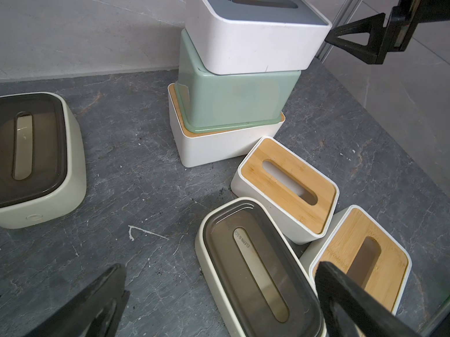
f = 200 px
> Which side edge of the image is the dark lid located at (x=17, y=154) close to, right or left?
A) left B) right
A) left
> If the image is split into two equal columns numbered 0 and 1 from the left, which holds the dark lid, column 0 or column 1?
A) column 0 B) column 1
A) column 0
